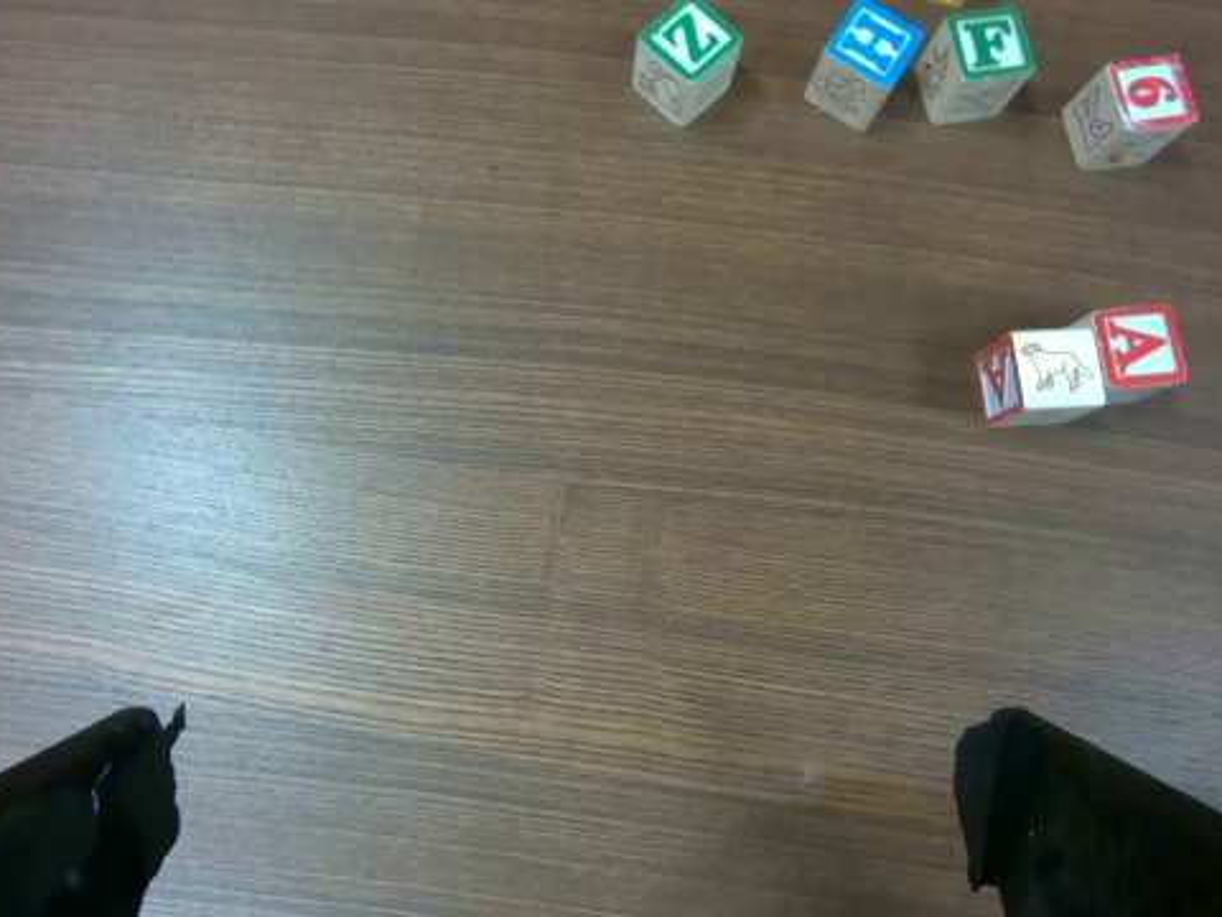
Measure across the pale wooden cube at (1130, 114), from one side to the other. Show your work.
Real size: about 4.0 cm
Edge pixels: (1117, 62), (1142, 161)
Size in the image = sqrt((1142 - 1117)^2 + (161 - 62)^2) = 102 px
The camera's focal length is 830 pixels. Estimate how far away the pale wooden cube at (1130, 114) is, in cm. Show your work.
Depth = focal length * real size / size in the image = 830 * 4.0 / 102 = 32.5 cm
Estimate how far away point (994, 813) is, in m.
0.095
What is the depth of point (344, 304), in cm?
32.7
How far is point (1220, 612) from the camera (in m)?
0.303
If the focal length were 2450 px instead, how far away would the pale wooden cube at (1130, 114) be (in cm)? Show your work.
Depth = focal length * real size / size in the image = 2450 * 4.0 / 102 = 96.1 cm
